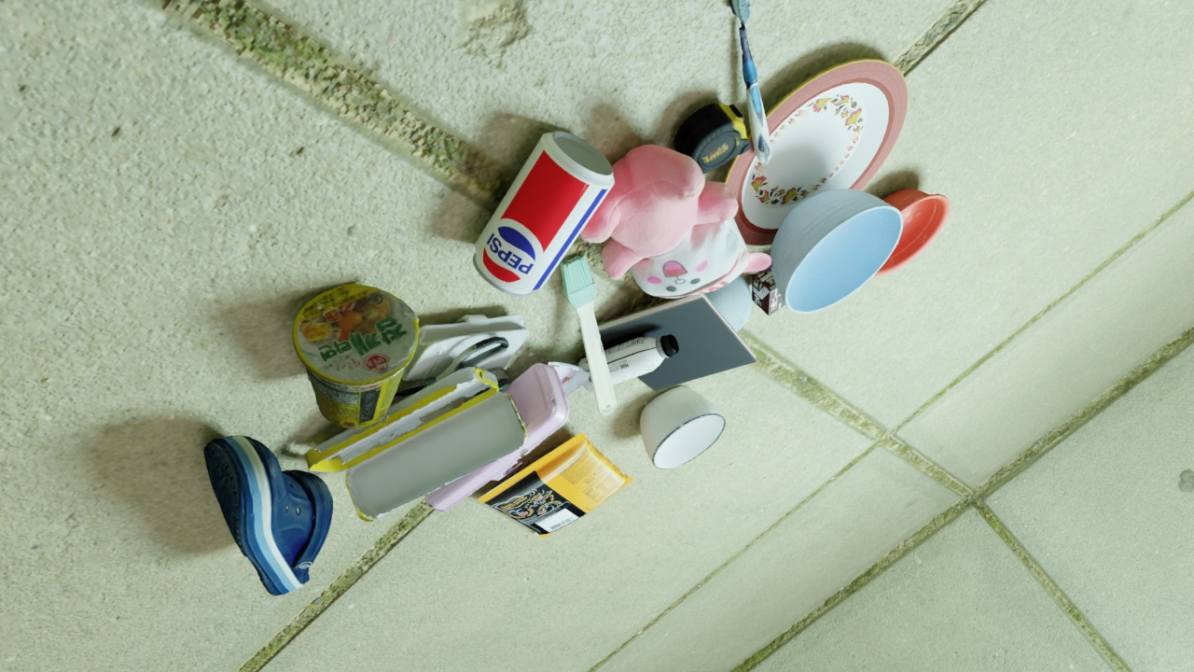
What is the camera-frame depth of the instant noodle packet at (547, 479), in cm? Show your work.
Edge pixels: (478, 500), (631, 478)
Physical span across the line of sight: about 21.1 cm
Apparent span = sqrt((631 - 478)^2 + (500 - 478)^2) = 155 px
Focal length: about 860 px
Distance = focal length * physical span / apparent span = 860 * 21.1 / 155 = 117.1 cm
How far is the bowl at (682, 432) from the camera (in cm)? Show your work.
Edge pixels: (647, 454), (716, 408)
Physical span across the line of sight: about 11.2 cm
Apparent span = sqrt((716 - 647)^2 + (454 - 408)^2) = 83 px
Distance = focal length * physical span / apparent span = 860 * 11.2 / 83 = 116.0 cm
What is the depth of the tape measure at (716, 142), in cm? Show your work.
Edge pixels: (676, 151), (738, 110)
Physical span across the line of sight: about 6.7 cm
Apparent span = sqrt((738 - 676)^2 + (151 - 110)^2) = 74 px
Distance = focal length * physical span / apparent span = 860 * 6.7 / 74 = 77.9 cm
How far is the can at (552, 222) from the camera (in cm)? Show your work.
Edge pixels: (588, 143), (496, 288)
Physical span across the line of sight: about 14.5 cm
Apparent span = sqrt((588 - 496)^2 + (288 - 143)^2) = 172 px
Distance = focal length * physical span / apparent span = 860 * 14.5 / 172 = 72.5 cm
